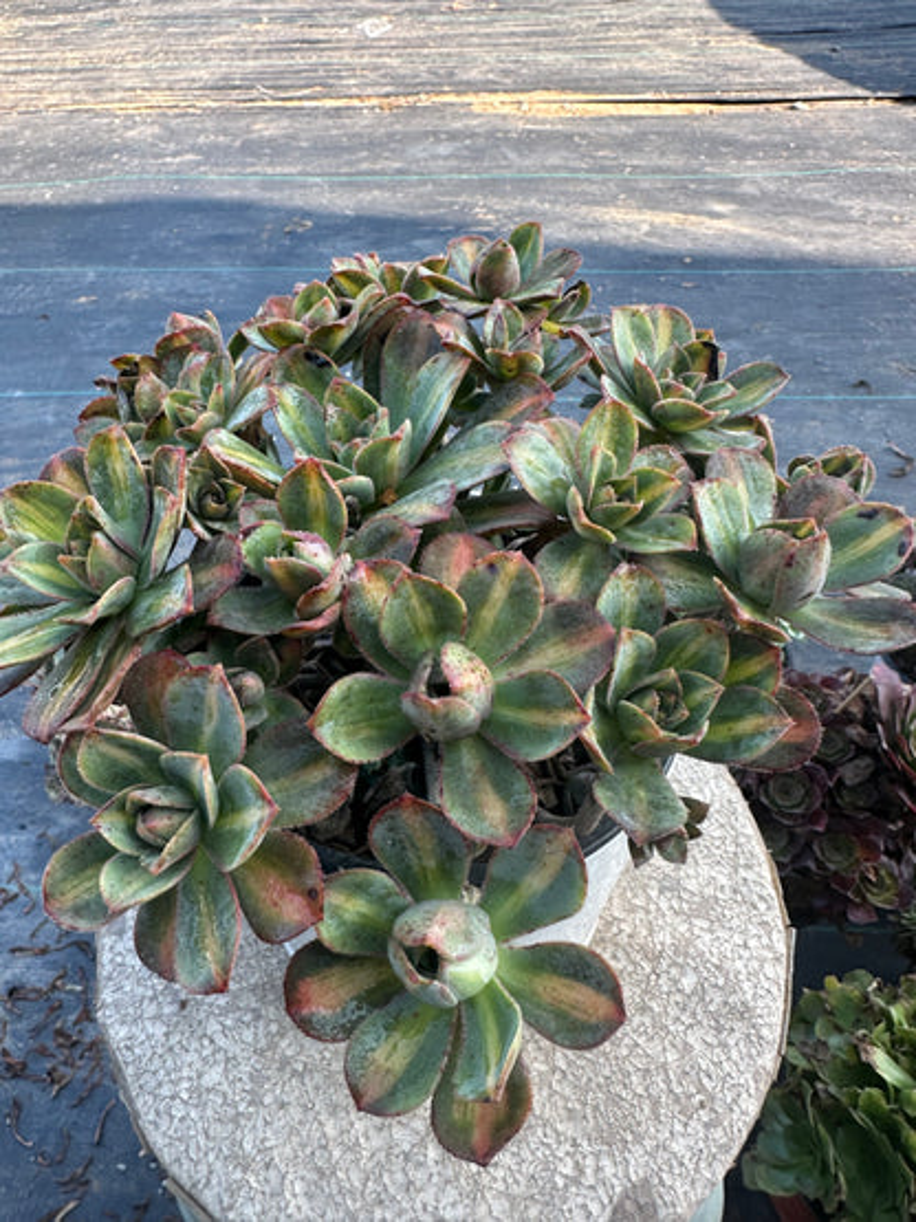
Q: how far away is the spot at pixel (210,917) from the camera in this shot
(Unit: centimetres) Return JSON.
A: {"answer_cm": 42.4}
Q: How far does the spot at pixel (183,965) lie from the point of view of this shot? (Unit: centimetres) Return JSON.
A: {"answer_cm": 41.9}
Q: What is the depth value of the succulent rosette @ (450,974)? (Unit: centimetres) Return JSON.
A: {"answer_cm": 42.0}
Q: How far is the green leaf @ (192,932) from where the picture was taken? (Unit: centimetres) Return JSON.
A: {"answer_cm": 42.3}
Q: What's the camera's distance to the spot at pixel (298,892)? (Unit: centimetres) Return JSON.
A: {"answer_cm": 42.0}
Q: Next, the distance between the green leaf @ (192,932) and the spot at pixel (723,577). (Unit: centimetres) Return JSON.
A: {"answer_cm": 18.3}
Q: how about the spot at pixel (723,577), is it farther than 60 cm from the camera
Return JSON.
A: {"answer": false}
